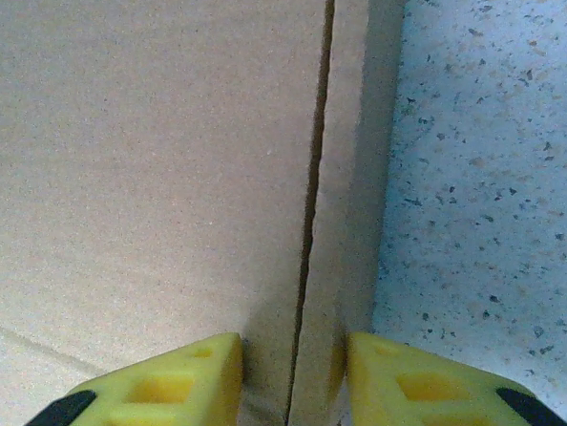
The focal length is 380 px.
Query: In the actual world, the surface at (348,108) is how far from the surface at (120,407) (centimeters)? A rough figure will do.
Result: 7 centimeters
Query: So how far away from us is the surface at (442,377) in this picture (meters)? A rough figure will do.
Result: 0.07 meters
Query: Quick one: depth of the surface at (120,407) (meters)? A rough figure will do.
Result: 0.06 meters
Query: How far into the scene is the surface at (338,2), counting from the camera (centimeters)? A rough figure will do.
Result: 9 centimeters
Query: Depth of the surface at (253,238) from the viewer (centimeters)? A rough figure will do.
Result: 10 centimeters
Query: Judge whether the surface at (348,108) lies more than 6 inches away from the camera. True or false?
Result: False
